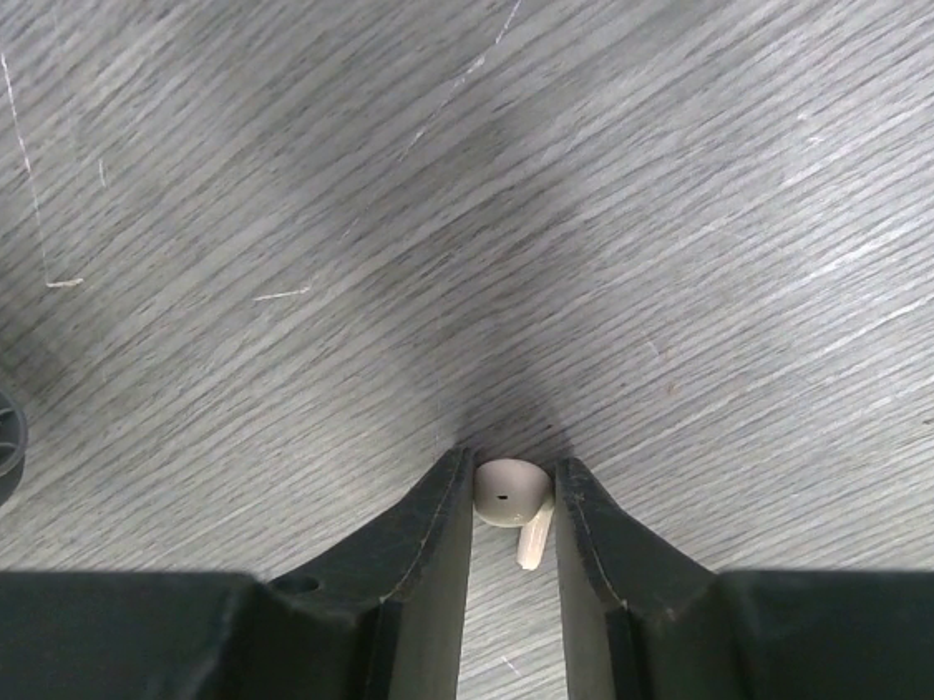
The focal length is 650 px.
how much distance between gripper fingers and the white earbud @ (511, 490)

0.4 centimetres

